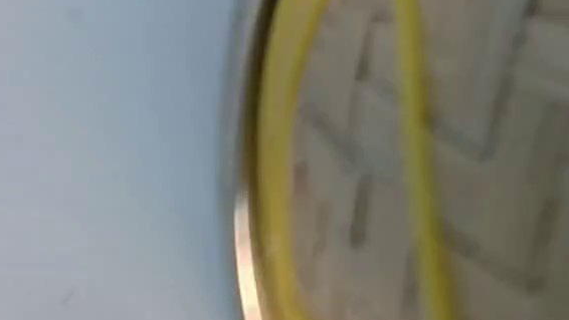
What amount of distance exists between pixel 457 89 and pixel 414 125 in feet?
0.035

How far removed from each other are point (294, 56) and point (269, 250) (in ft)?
0.144

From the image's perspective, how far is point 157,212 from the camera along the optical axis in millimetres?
241

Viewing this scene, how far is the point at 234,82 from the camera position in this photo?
199 millimetres

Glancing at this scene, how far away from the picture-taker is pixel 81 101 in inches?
9.41

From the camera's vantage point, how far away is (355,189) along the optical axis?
0.525 feet

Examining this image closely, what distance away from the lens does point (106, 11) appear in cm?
25.3

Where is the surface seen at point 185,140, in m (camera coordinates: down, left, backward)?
(-0.005, 0.027, -0.254)

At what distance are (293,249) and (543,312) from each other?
2.83 inches

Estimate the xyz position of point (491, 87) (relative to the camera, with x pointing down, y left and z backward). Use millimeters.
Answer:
(-11, -30, -130)

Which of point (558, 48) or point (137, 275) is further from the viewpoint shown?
point (137, 275)

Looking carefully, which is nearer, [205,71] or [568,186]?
[568,186]

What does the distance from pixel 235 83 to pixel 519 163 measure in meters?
0.086

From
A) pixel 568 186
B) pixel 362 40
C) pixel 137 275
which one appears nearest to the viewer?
pixel 568 186

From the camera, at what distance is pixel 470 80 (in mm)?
133

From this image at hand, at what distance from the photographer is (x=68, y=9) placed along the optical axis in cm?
24.6

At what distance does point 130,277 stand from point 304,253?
0.214 ft

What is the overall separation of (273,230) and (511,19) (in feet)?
0.273

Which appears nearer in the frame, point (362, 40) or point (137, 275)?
point (362, 40)

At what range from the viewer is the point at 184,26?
0.879ft

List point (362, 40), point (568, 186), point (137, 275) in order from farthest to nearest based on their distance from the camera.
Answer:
point (137, 275), point (362, 40), point (568, 186)

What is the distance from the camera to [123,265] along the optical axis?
0.230 m

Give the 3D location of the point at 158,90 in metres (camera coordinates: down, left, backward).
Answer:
(-0.018, 0.034, -0.255)
